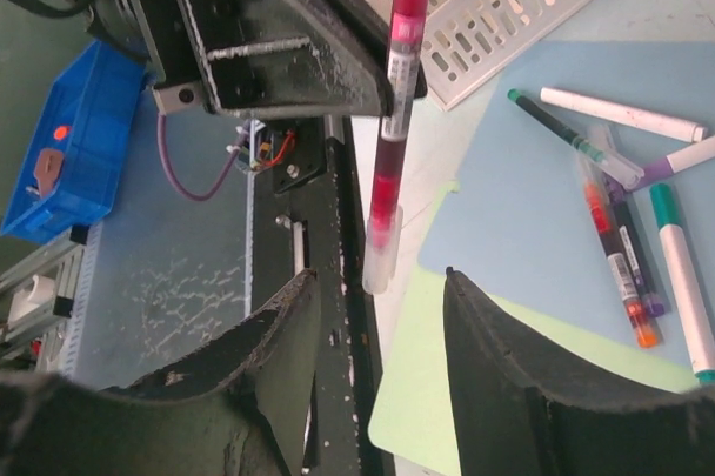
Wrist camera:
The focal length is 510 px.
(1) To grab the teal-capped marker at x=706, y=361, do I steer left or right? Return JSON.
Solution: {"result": "right"}
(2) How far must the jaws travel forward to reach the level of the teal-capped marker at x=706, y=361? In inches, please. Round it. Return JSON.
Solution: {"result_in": 1}
